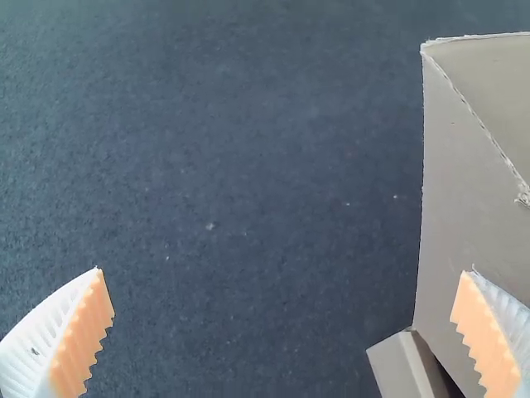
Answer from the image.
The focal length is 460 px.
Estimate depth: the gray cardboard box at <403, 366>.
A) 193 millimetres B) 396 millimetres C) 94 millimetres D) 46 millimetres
A
